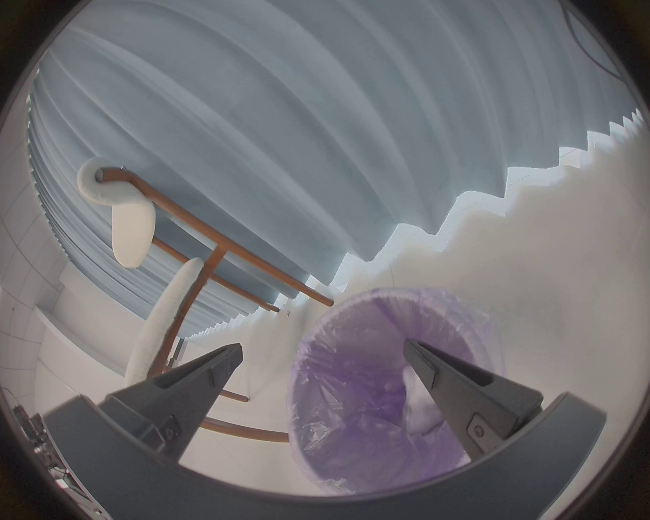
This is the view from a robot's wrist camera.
The nearer to the camera, of point (399, 279) and point (332, 128), is point (332, 128).
The real-world distance between point (343, 374) and point (418, 213) is approximately 387 mm.
When point (343, 374) and point (207, 143) are compared by camera distance, the farther is point (207, 143).
The picture puts point (329, 358) at a depth of 214 mm.
Of point (418, 213) and point (345, 365), the shallower in depth is point (345, 365).
The distance separating point (345, 365) and point (332, 128) is roughly 437 mm.
Point (207, 143) and point (399, 279) sit about 597 mm from each other.
